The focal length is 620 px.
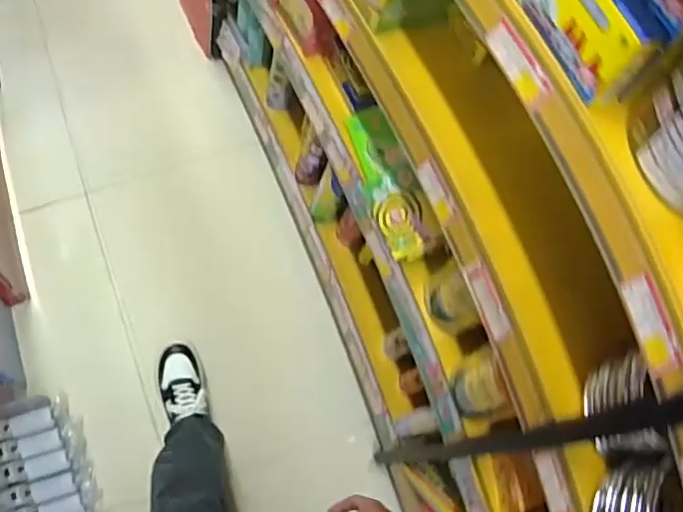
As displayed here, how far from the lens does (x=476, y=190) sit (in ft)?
2.594

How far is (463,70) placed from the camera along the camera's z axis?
0.902m

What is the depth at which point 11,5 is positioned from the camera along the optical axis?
1.509m

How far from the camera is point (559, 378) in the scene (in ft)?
2.416

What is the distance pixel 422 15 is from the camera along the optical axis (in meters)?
0.893

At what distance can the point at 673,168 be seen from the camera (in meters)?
0.512

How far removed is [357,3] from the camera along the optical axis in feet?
2.814

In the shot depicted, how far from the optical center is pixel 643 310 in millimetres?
525

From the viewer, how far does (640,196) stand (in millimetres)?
538
